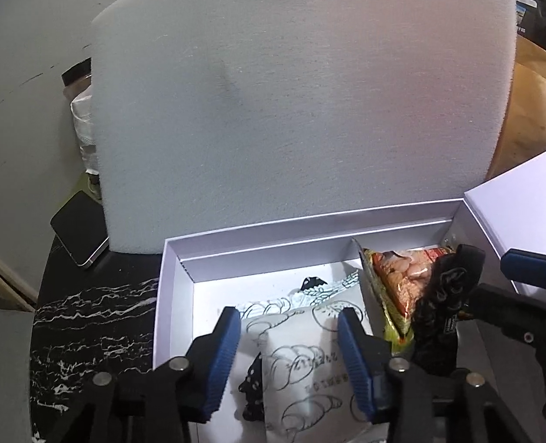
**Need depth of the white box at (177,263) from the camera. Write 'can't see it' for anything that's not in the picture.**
167 mm.

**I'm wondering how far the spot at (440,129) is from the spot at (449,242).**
93 mm.

